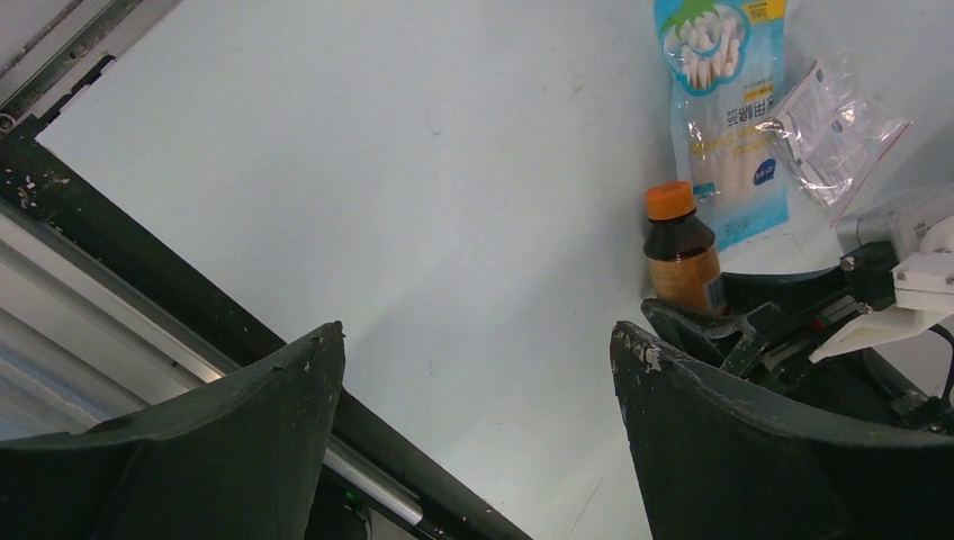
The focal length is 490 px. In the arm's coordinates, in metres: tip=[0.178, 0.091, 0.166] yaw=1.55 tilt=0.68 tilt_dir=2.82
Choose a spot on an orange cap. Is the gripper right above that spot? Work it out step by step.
Orange cap: at (671, 203)
Where the gripper would land: (417, 246)
Offset right in the picture ~ 0.154 m
Offset up in the picture ~ 0.026 m
Picture right, in the arm's axes = (cos(yaw), sin(yaw)) = (cos(1.55), sin(1.55)) = (0.021, 1.000)
Picture up, in the arm's axes = (-sin(yaw), cos(yaw)) = (-1.000, 0.021)
Move = offset right * picture right + offset up * picture up = 0.154 * (0.021, 1.000) + 0.026 * (-1.000, 0.021) = (-0.023, 0.155) m
Target = tip + move = (0.178, 0.091) + (-0.023, 0.155) = (0.155, 0.246) m
Distance to move = sqrt((-0.023)**2 + 0.155**2) = 0.157 m
Lined up (within 0.02 m)? 0.157 >= 0.02, so no
